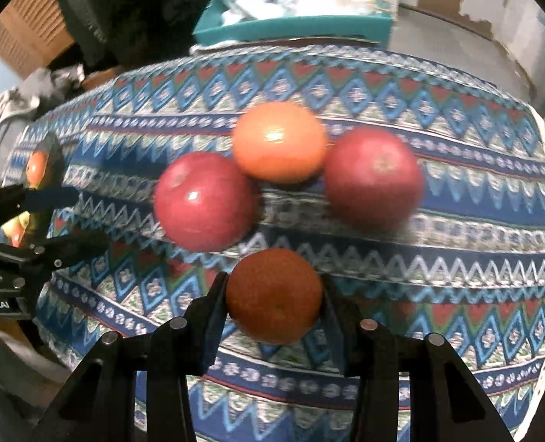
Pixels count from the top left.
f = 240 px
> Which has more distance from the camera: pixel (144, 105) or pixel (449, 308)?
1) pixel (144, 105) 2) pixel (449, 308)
1)
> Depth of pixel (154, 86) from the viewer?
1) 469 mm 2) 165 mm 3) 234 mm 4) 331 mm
3)
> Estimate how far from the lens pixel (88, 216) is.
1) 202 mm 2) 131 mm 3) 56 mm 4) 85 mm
1)
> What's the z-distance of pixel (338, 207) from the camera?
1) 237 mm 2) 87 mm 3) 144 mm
3)
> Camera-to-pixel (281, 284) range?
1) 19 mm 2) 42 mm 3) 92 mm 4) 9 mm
3)
